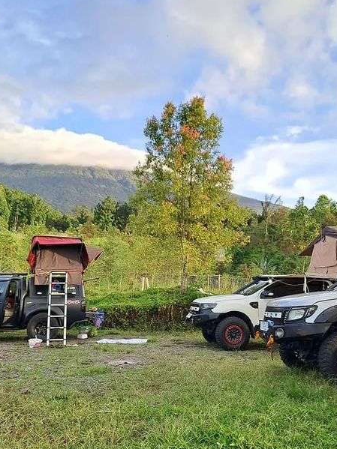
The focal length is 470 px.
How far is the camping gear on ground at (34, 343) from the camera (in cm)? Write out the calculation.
Endpoints: (28, 342), (41, 342)
True span ≈ 29.0 cm
Span in the image = 41 - 28 = 13 px
Distance from the camera = focal length · true span / span in the image = 470 · 29.0 / 13 = 1048.5 cm
